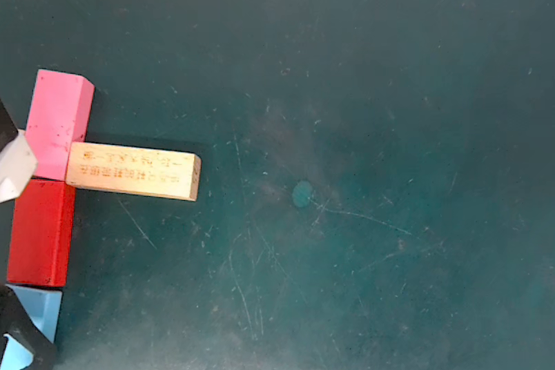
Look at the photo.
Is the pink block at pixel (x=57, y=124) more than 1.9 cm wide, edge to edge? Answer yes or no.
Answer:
Yes.
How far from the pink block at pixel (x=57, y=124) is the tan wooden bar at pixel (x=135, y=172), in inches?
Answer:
It's about 2 in.
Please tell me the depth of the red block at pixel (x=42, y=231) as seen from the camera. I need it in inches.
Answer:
It's 11 in away.
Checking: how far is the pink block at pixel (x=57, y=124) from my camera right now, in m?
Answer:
It's about 0.28 m away.
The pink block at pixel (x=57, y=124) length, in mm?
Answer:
It measures roughly 62 mm.
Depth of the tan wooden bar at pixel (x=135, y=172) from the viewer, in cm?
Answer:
Close to 28 cm.
